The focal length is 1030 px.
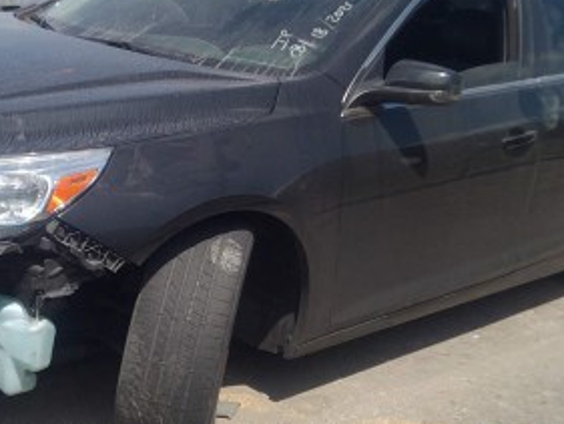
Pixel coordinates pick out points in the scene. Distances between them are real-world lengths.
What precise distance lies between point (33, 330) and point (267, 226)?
2.88ft

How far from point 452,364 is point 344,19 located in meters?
1.61

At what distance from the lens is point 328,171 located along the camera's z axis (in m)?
3.51

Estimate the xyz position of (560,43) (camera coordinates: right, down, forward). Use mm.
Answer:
(1233, -751, 4735)

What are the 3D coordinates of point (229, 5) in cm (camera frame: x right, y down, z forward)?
(-21, -82, 409)

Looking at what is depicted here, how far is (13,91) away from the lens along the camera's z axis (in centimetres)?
322

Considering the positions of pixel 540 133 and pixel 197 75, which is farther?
pixel 540 133

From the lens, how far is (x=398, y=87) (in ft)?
12.0

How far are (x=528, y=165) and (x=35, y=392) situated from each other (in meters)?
2.21

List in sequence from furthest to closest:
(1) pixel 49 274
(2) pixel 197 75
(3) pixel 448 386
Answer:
(3) pixel 448 386 → (2) pixel 197 75 → (1) pixel 49 274

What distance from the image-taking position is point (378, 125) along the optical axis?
371cm

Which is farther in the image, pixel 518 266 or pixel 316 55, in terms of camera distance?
pixel 518 266

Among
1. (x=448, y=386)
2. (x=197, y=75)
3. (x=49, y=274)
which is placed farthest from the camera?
(x=448, y=386)

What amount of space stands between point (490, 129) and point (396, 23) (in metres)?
0.64

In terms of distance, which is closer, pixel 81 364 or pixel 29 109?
pixel 29 109

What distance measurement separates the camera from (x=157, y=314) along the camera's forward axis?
317 centimetres

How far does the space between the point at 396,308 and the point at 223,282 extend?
1027 millimetres

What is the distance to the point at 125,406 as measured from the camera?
3.22 m

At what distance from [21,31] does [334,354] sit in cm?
189

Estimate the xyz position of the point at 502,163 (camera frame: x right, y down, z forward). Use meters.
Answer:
(0.88, -0.19, 4.26)

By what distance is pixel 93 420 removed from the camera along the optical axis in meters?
3.61

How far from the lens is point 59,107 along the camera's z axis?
3104 mm

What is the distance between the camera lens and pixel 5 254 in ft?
9.45
